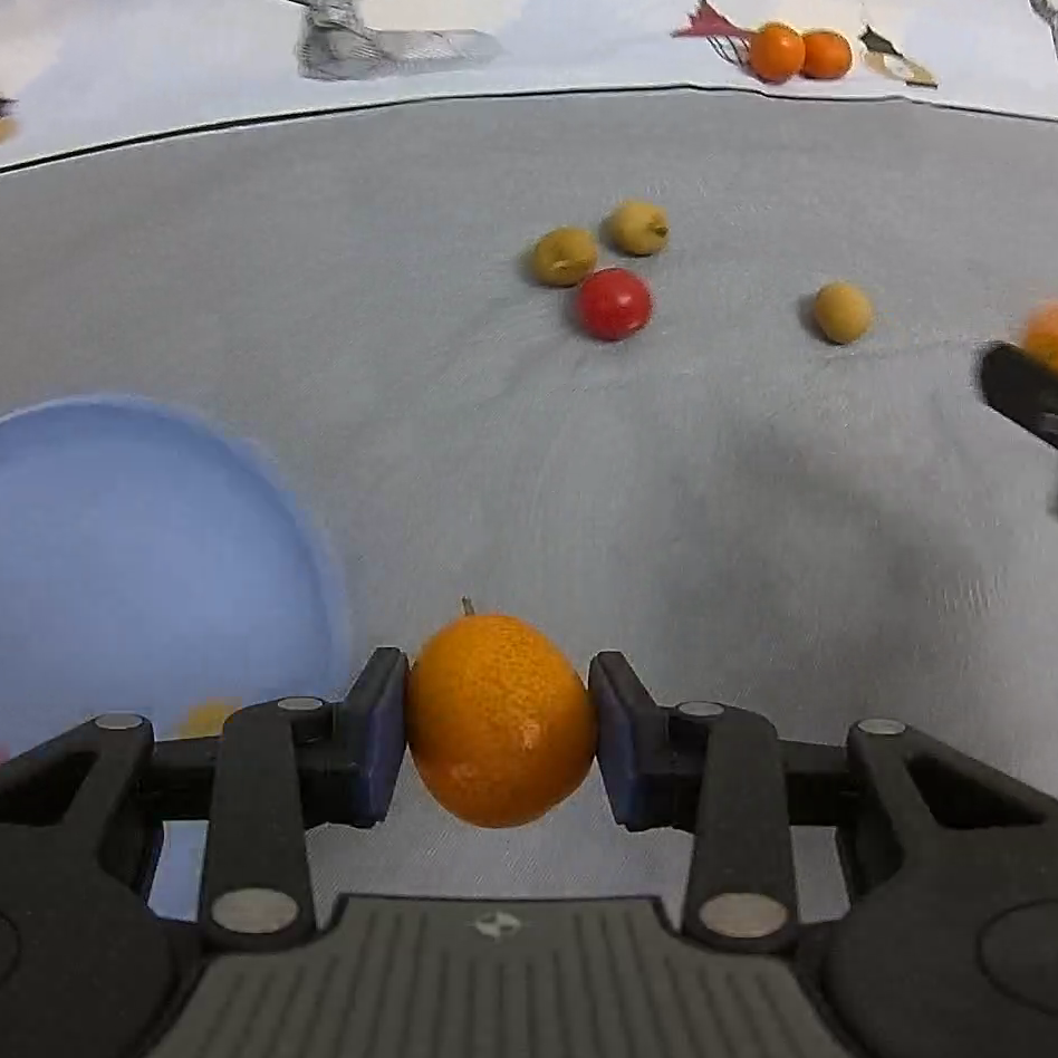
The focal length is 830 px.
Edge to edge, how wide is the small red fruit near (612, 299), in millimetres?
Roughly 32 millimetres.
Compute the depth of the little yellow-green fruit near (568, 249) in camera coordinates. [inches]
I'd say 13.8 inches.
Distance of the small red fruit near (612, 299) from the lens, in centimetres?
Looks like 33.6 centimetres.
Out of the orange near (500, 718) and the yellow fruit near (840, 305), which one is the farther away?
The yellow fruit, by depth.
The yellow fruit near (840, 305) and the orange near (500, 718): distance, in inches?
roughly 11.3 inches
